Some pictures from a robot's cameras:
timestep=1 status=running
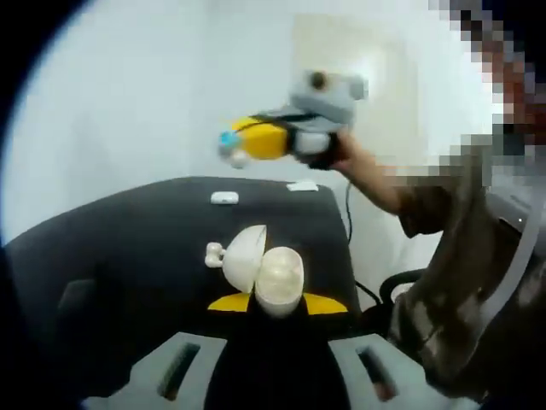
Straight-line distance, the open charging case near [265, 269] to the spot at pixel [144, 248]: 17 centimeters.
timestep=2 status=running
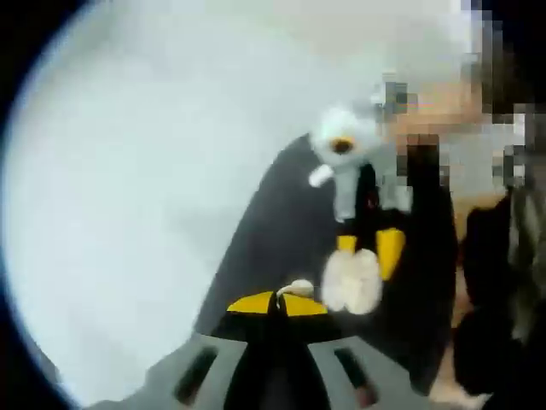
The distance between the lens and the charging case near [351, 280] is 15 centimeters.
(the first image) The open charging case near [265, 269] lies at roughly 11 centimeters from the camera.
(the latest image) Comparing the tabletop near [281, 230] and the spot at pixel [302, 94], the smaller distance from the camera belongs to the tabletop near [281, 230].
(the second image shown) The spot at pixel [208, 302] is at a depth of 53 centimeters.
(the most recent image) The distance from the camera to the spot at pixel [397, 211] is 15 centimeters.
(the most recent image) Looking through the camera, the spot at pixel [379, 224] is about 16 centimeters away.
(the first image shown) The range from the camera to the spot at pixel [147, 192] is 47 centimeters.
